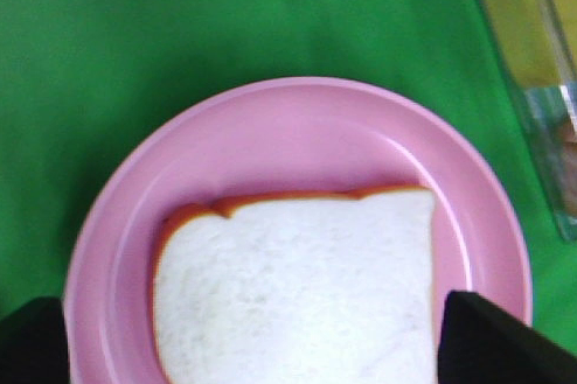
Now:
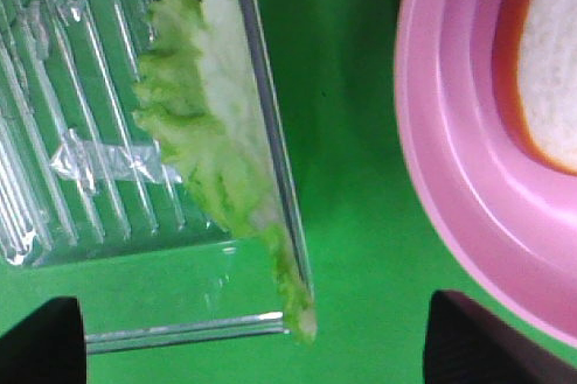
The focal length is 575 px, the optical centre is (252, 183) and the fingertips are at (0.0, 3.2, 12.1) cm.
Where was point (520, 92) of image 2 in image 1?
[167, 374]
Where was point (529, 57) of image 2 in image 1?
[165, 351]
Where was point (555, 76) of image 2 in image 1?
[185, 359]
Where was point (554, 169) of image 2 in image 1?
out of view
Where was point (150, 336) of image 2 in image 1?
out of view
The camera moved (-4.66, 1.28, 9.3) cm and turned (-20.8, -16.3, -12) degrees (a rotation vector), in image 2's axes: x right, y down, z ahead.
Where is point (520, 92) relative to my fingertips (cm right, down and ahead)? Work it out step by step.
Match in image 1: (167, 374)
Lens distortion: small
Corrected for the turn = (167, 374) rotated by (20.8, 16.3, 12) degrees = (318, 155)
Parallax in x = 318 − 520 = -202 px
Pixels from centre = 318 − 252 = 66 px
Depth = (focal length × move right − pixels from centre × move ahead) ÷ parallax = (575 × (-4.66) − 66 × 9.3) ÷ (-202) = (-2679.5 − 613.8) ÷ (-202) = -3293.3 ÷ (-202) = 16.3 cm
Right of the camera = (x − centre x) × depth ÷ focal length = (520 − 252) × 16.3 ÷ 575 = 7.6 cm
Down from the camera = (y − centre y) × depth ÷ focal length = (92 − 183) × 16.3 ÷ 575 = -2.6 cm
Offset = (right, down, depth) − fingertips = (7.6, -2.6, 16.3) − (0.0, 3.2, 12.1) = (7.6, -5.8, 4.2) cm
Between the fingers? no
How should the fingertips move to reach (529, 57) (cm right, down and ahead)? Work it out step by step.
Match in image 1: (165, 351)
Lens distortion: small
Corrected for the turn = (165, 351) rotated by (20.8, 16.3, 12) degrees = (320, 134)
Parallax in x = 320 − 529 = -209 px
Pixels from centre = 320 − 252 = 68 px
Depth = (focal length × move right − pixels from centre × move ahead) ÷ parallax = (575 × (-4.66) − 68 × 9.3) ÷ (-209) = (-2679.5 − 632.4) ÷ (-209) = -3311.9 ÷ (-209) = 15.8 cm
Right of the camera = (x − centre x) × depth ÷ focal length = (529 − 252) × 15.8 ÷ 575 = 7.6 cm
Down from the camera = (y − centre y) × depth ÷ focal length = (57 − 183) × 15.8 ÷ 575 = -3.5 cm
Offset = (right, down, depth) − fingertips = (7.6, -3.5, 15.8) − (0.0, 3.2, 12.1) = (7.6, -6.7, 3.7) cm
Between the fingers? no
